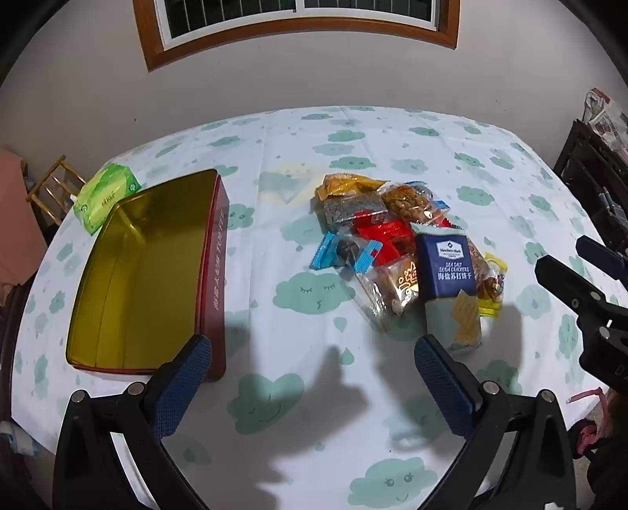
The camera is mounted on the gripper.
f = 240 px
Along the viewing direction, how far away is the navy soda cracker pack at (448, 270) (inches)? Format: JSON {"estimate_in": 7.2}
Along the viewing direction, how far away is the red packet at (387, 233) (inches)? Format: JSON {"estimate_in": 9.3}
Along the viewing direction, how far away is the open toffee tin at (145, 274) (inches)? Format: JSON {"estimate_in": 9.4}
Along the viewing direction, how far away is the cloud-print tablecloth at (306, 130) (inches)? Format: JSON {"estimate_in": 16.1}
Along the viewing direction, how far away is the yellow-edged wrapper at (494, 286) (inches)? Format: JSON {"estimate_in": 7.0}
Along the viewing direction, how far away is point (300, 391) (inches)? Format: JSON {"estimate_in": 6.7}
